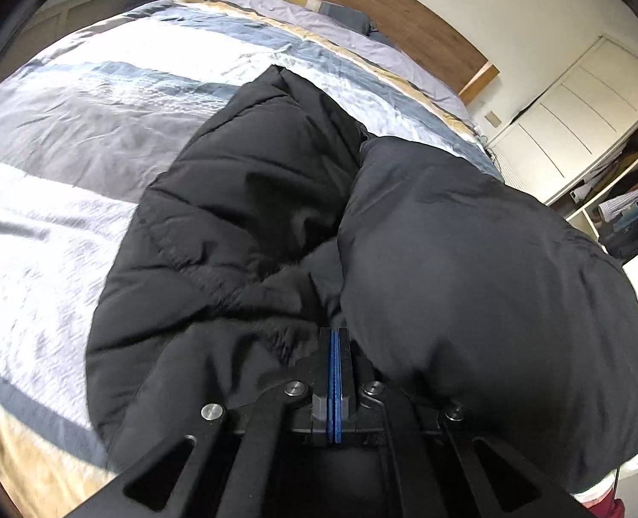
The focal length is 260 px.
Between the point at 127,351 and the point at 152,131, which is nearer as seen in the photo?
the point at 127,351

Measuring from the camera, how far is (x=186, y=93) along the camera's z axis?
268 mm

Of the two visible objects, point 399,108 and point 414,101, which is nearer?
point 399,108

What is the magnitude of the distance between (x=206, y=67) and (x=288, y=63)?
22.4 cm

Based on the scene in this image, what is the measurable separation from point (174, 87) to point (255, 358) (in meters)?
0.364

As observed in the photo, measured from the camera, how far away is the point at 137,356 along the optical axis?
9.4 cm

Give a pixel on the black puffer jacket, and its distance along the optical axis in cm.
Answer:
[251,216], 14.0 cm

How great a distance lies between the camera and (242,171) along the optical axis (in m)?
0.140

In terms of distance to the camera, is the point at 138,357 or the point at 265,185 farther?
the point at 265,185

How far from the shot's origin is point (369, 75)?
76.3 cm

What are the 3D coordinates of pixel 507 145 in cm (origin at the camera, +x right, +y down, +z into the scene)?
(148.1, -92.3, 154.8)

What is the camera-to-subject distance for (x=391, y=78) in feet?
3.088

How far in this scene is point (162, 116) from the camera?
0.755 ft

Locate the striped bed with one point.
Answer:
(72, 119)

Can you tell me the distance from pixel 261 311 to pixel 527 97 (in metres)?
2.380

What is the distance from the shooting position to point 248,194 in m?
0.140

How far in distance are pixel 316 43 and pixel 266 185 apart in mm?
953

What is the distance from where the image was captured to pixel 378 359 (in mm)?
101

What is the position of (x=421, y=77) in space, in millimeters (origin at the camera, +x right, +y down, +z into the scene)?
(513, -955, 1050)
